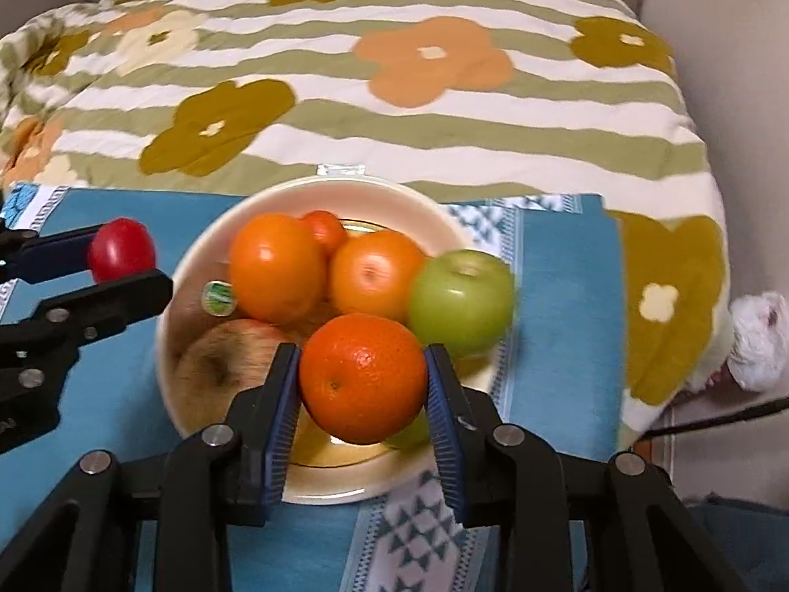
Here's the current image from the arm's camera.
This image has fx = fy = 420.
Input: Please tell me the depth of the bowl at pixel column 445, row 224 as seen from the camera. Reply in plain English.
Output: Close to 24.2 cm.
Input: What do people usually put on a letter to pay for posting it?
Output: A postage stamp
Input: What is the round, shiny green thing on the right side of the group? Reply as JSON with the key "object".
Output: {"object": "green apple"}
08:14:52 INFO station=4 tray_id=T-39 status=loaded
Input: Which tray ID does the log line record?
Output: T-39
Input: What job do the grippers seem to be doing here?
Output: Moving fruit into or out of a bowl
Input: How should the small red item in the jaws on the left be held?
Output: Gently, so it isn't squashed
Input: Which of the yellowish apple at pixel column 222, row 359 or the small green-and-white sticker at pixel column 217, row 299 is the shorter distance from the camera? Reply in plain English.
Output: The nearer one is the yellowish apple.
